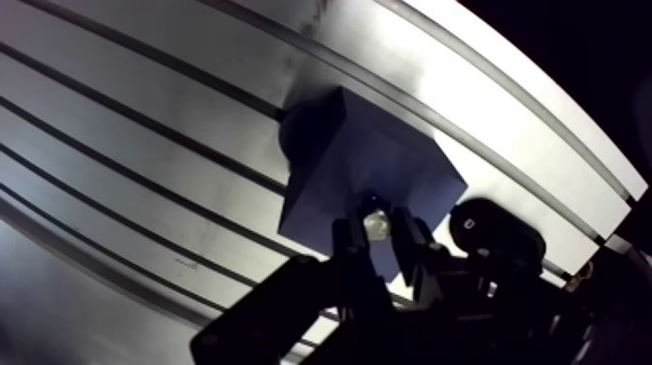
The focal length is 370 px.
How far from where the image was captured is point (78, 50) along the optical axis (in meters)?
0.223

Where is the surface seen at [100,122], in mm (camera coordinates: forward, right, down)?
(252, -163, -49)

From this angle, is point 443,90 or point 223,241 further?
point 223,241

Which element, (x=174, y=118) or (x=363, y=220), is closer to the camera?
(x=363, y=220)

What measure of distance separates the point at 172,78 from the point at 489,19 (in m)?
0.213

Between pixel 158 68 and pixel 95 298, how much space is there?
0.256m

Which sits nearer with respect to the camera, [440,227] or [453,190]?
[453,190]

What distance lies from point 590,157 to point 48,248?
0.512 metres

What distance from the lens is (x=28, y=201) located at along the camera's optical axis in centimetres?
29.7

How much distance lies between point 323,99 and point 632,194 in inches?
11.73

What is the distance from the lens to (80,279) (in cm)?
32.0

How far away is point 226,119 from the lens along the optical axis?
24.6 cm

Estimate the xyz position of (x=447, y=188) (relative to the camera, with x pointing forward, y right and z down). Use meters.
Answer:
(0.180, 0.069, 0.001)

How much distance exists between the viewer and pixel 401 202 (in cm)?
18.6

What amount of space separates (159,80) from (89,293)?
0.246 meters

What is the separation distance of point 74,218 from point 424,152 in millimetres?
308

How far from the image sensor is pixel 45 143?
262 mm

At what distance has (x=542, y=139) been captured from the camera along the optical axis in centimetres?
23.6

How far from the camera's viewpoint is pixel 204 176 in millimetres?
269

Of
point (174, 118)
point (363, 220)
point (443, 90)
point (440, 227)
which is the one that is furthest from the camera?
point (440, 227)

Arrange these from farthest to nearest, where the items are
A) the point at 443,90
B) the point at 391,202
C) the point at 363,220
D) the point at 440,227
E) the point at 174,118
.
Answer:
the point at 440,227, the point at 174,118, the point at 443,90, the point at 391,202, the point at 363,220

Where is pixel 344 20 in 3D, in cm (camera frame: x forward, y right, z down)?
(21.0, 2.0, -10.0)

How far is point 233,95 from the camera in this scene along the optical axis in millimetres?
243
